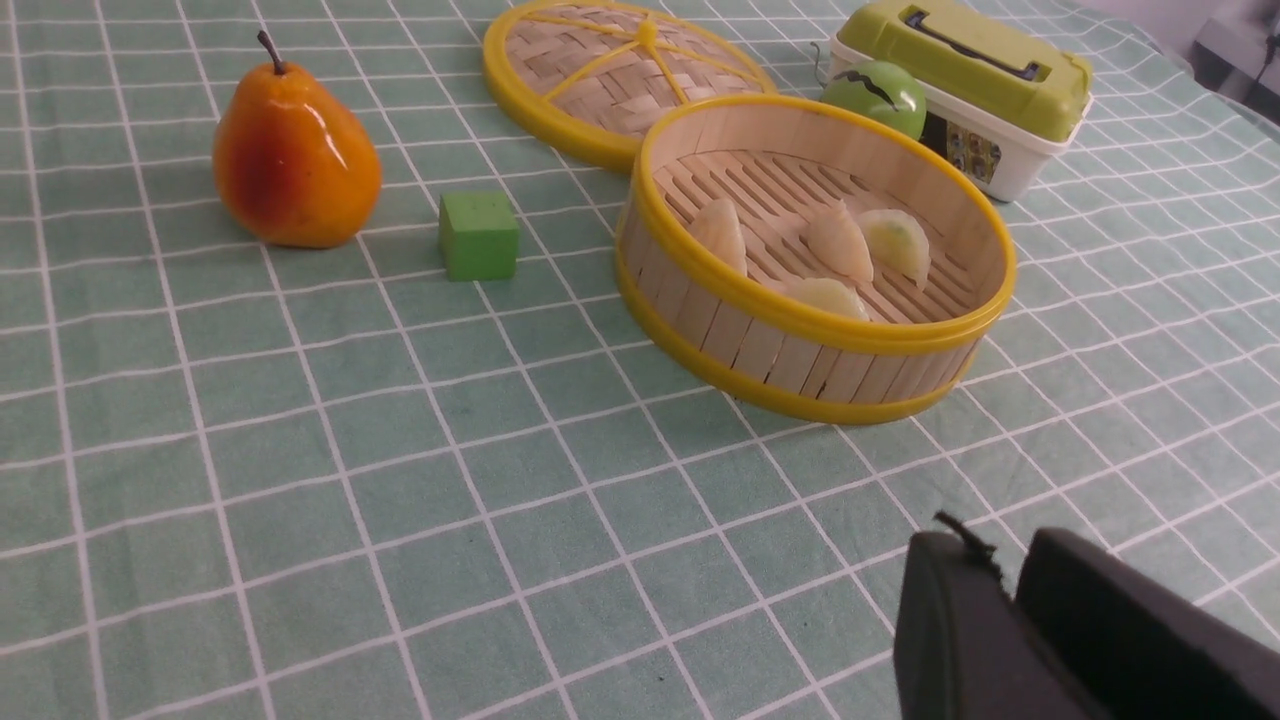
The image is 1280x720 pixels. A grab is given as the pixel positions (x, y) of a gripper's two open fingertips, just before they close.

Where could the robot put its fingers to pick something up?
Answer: [[420, 252], [524, 249]]

